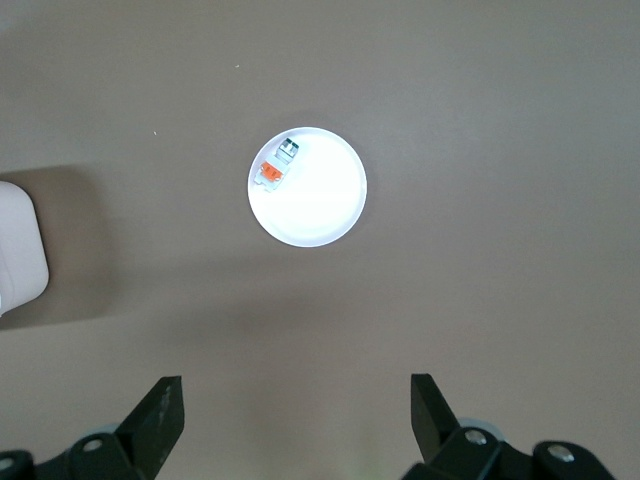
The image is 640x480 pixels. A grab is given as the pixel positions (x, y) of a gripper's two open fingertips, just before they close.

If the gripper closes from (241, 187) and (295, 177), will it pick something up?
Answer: Yes

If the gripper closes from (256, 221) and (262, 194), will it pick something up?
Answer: No

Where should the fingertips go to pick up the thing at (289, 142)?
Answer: [[311, 149], [314, 122]]

